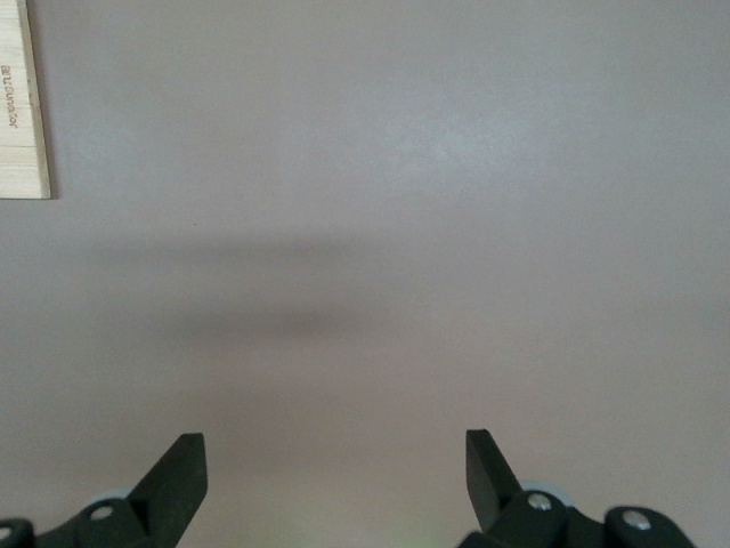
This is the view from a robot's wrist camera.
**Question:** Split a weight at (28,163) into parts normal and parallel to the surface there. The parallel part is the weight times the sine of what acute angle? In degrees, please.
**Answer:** 2 degrees.

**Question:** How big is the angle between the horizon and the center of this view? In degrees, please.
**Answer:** 78 degrees.

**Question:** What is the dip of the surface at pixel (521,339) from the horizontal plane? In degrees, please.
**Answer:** 0 degrees.

